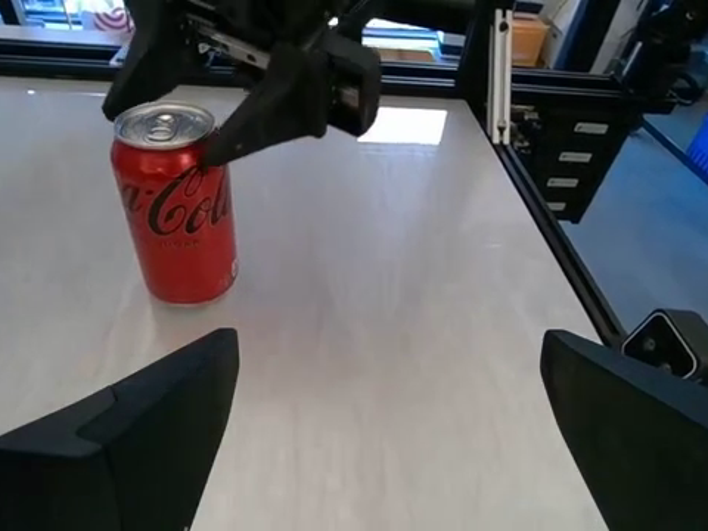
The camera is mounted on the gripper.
| further back: the spot at pixel <369, 313> or the spot at pixel <11, 155> | spot at pixel <11, 155> |
| proximity winner the spot at pixel <165, 404> vs the spot at pixel <64, 250> | spot at pixel <165, 404> |
| the spot at pixel <297, 127> camera range (meters) | 0.28 |
